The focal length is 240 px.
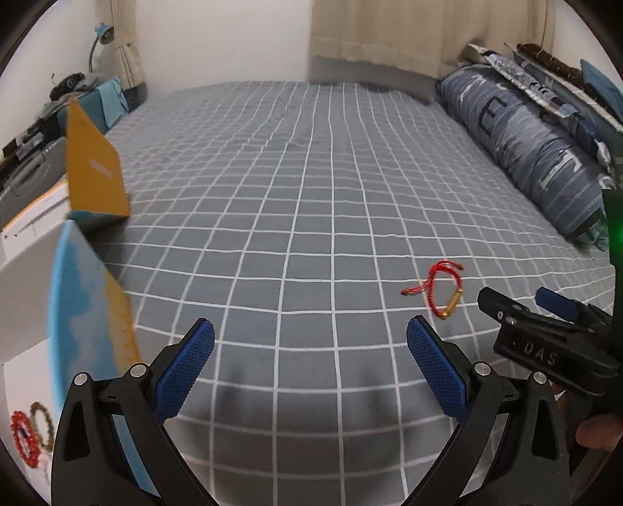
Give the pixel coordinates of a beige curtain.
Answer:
[381,31]

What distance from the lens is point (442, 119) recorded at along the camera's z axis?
71.9 cm

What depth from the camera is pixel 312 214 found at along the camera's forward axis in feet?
1.064

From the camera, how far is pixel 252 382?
0.170m

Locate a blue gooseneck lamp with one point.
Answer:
(102, 34)

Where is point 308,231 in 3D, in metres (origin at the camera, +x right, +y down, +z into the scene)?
(-0.001, -0.030, 0.298)

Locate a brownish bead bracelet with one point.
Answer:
(43, 424)

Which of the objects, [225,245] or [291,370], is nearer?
[291,370]

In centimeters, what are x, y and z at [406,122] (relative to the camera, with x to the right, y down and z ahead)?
(32.8, -45.0, 67.3)

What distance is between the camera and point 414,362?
0.185 metres

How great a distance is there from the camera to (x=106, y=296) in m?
0.153

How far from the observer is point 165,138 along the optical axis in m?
0.554

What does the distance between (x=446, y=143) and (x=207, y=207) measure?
0.707 m

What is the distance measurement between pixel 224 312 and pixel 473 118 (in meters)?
0.950

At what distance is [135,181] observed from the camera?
1.288 feet

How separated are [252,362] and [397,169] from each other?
45.0 centimetres

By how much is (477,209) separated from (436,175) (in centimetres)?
13.1

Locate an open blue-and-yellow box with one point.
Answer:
(93, 295)

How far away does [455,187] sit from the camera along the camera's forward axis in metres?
0.428

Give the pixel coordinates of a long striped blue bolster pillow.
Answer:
(525,139)

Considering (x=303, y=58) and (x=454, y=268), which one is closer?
(x=454, y=268)

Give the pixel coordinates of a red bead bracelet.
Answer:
[24, 435]

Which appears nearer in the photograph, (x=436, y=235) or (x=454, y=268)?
(x=454, y=268)
